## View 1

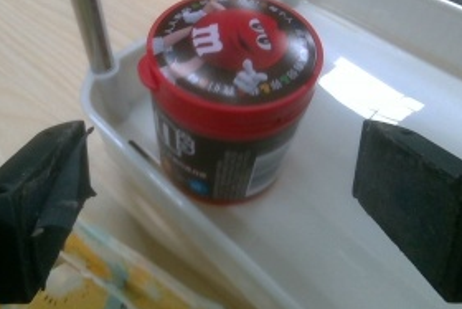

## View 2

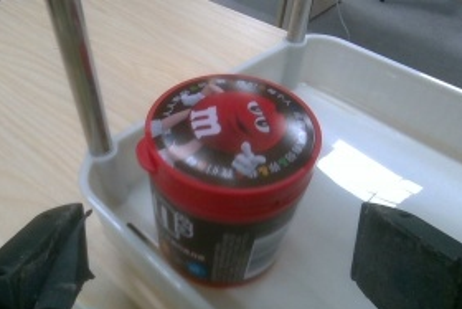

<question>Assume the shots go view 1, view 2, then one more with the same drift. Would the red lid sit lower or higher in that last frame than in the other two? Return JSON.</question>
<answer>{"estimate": "lower"}</answer>
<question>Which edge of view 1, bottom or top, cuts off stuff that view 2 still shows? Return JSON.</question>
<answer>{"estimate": "top"}</answer>
